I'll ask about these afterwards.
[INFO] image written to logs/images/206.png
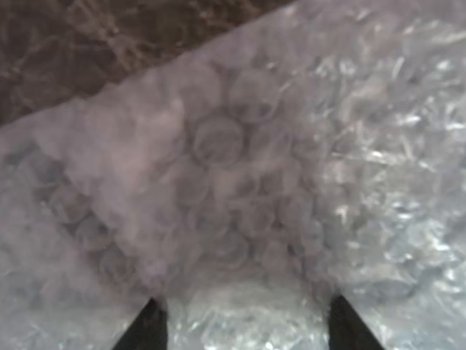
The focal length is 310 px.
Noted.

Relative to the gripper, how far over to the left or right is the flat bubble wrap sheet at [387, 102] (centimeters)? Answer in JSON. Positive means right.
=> {"right_cm": 3.0}
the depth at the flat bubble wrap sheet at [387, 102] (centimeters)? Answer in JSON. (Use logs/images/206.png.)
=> {"answer_cm": 6.6}
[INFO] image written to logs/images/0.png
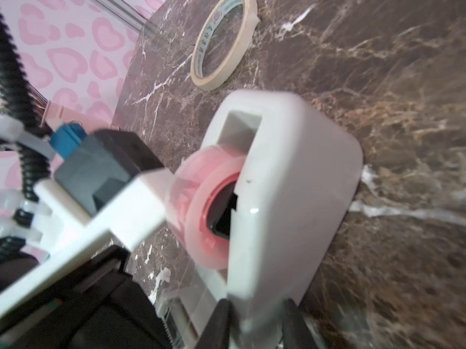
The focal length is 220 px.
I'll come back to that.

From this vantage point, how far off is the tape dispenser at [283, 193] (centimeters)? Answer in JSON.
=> {"answer_cm": 7.5}
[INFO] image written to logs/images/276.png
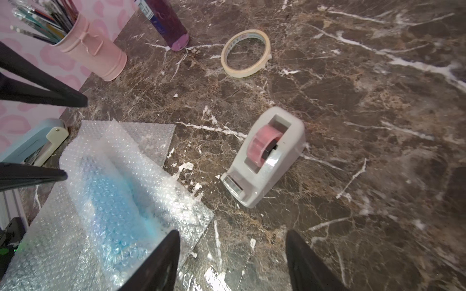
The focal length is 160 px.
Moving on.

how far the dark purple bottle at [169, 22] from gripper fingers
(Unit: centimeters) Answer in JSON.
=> {"answer_cm": 38.5}
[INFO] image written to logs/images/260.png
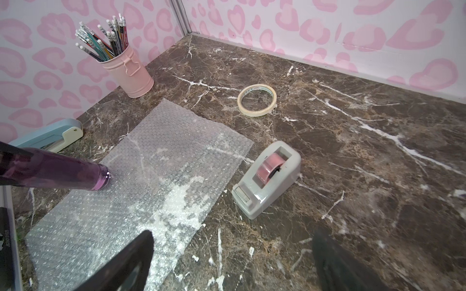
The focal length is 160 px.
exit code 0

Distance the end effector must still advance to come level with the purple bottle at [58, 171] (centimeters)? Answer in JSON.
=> {"answer_cm": 15.3}
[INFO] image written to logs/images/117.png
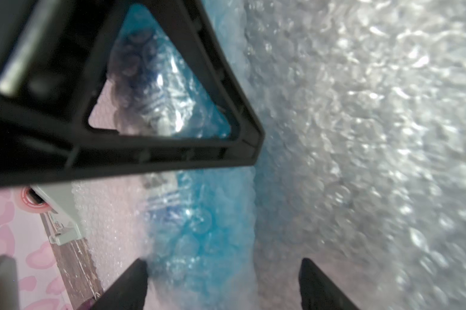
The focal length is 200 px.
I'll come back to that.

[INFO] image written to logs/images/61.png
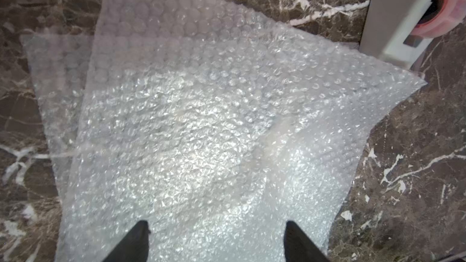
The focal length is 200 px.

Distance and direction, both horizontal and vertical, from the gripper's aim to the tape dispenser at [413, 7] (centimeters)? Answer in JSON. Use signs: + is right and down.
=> {"right_cm": 18.3, "down_cm": -8.7}
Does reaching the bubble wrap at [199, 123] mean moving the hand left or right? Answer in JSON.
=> {"answer": "left"}
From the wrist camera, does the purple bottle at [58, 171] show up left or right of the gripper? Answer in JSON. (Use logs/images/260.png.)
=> {"answer": "left"}
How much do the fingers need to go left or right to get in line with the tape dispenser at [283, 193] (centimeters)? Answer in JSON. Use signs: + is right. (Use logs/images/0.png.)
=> {"right_cm": 0.9}
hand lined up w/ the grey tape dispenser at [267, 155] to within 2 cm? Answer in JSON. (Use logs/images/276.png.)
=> {"answer": false}
